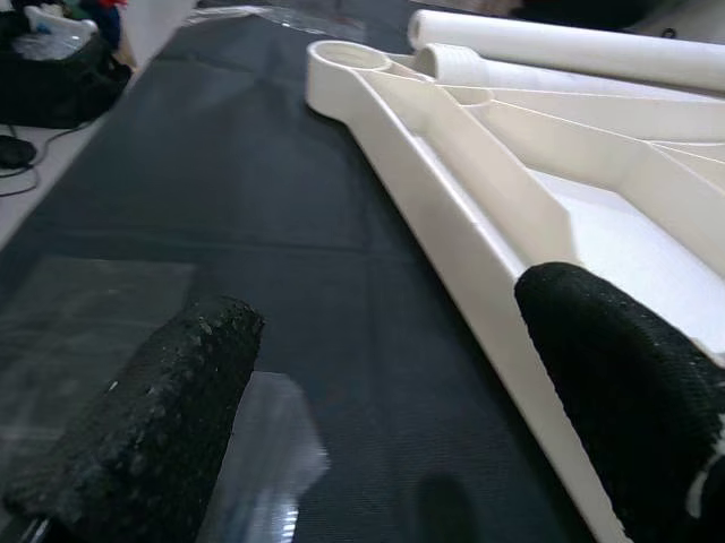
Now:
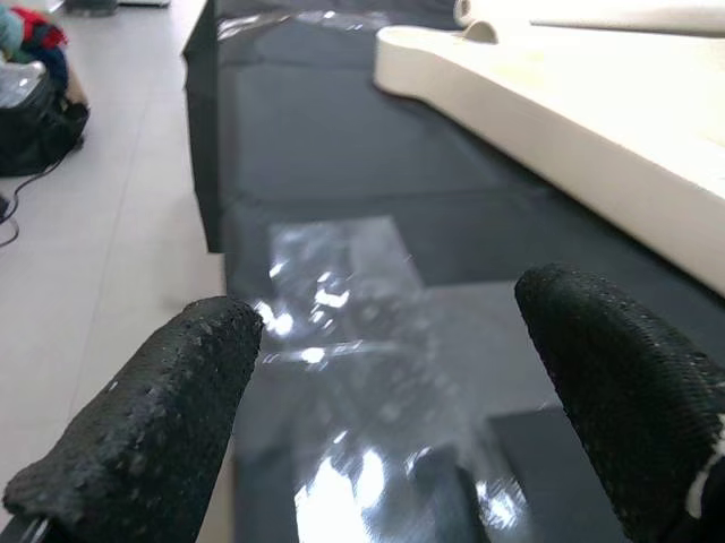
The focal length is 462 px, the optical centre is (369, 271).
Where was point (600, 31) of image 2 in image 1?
[585, 76]
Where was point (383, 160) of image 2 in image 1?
[252, 194]
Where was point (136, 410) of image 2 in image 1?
on the gripper
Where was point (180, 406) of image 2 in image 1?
on the gripper
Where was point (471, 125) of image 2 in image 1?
[377, 166]
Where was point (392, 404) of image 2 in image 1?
hidden
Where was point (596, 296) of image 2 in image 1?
on the gripper
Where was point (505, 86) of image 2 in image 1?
[403, 132]
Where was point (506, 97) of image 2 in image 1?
[402, 145]
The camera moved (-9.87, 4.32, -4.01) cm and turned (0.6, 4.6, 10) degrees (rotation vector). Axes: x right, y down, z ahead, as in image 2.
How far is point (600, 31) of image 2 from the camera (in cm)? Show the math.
Match in image 1: (585, 76)
Lens distortion: small
Corrected for the turn = (585, 76) rotated by (-0.6, -4.6, -10) degrees = (506, 57)
Parallax in x = 506 - 600 = -94 px
Pixels from centre = 506 - 369 = 137 px
Depth = (focal length * move right - pixels from centre * move ahead) / parallax = (462 * (-9.87) - 137 * (-4.01)) / (-94) = (-4559.94 - (-549.37)) / (-94) = -4010.57 / (-94) = 42.7 cm
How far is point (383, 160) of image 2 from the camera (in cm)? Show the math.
Match in image 1: (252, 194)
Lens distortion: small
Corrected for the turn = (252, 194) rotated by (-0.6, -4.6, -10) degrees = (200, 222)
Parallax in x = 200 - 383 = -183 px
Pixels from centre = 200 - 369 = -169 px
Depth = (focal length * move right - pixels from centre * move ahead) / parallax = (462 * (-9.87) - (-169) * (-4.01)) / (-183) = (-4559.94 - 677.69) / (-183) = -5237.63 / (-183) = 28.6 cm
